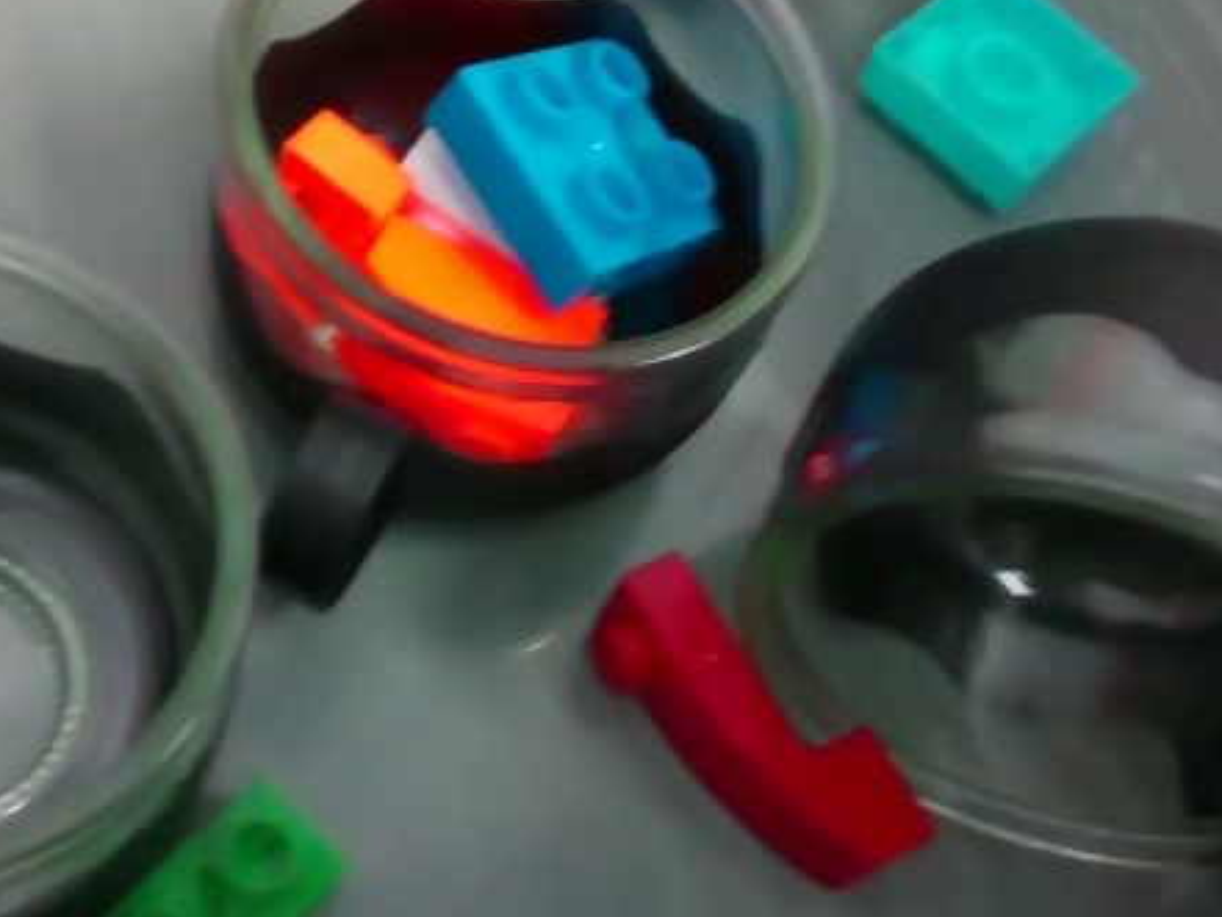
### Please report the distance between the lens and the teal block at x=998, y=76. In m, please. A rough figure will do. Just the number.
0.27

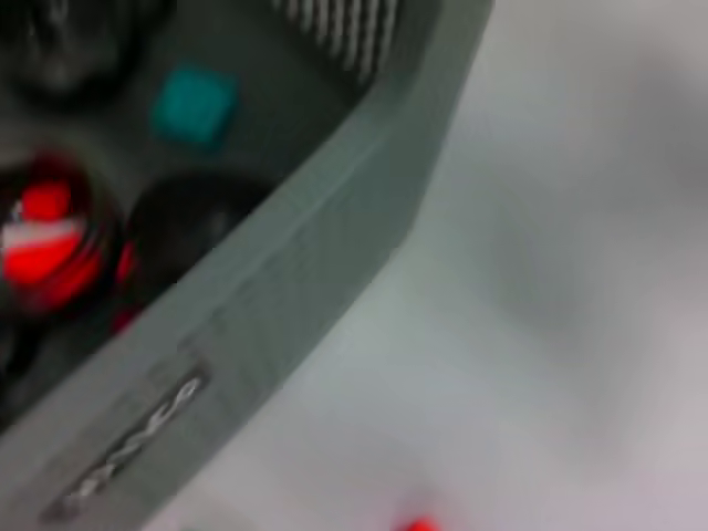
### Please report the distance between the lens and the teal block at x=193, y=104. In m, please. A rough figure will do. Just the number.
0.36

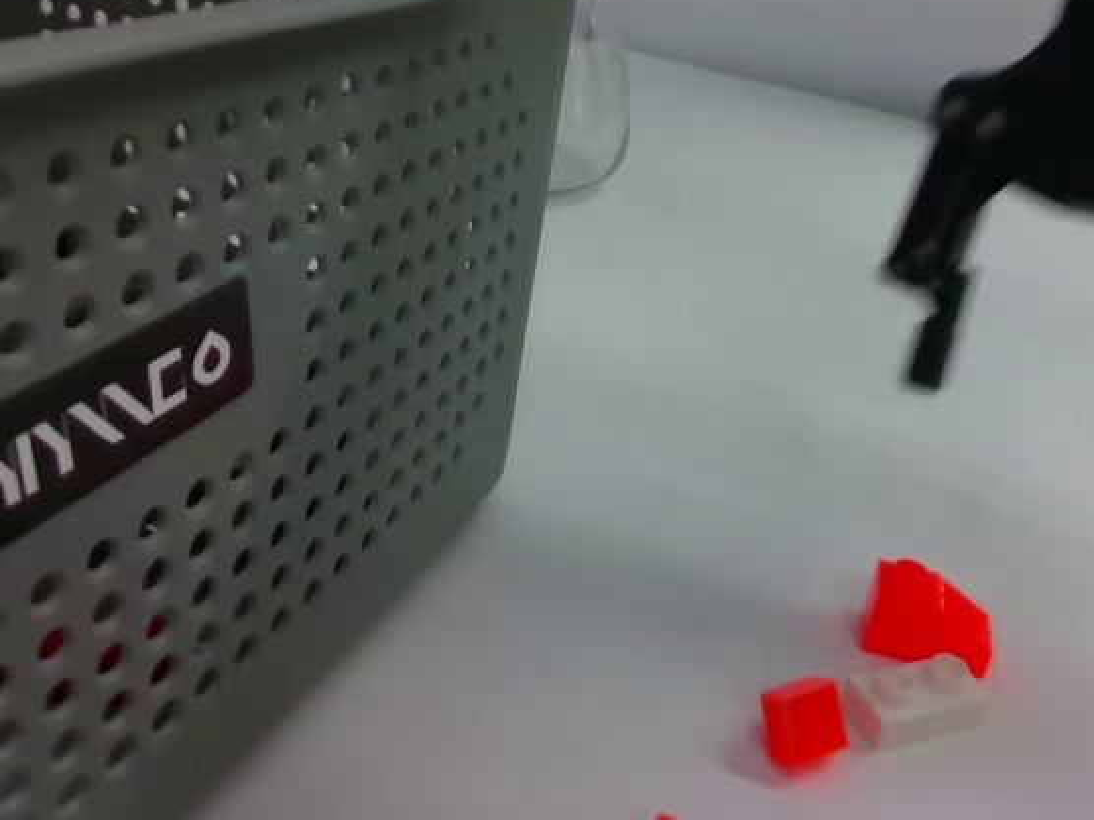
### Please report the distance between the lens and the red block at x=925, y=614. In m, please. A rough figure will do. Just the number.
0.31

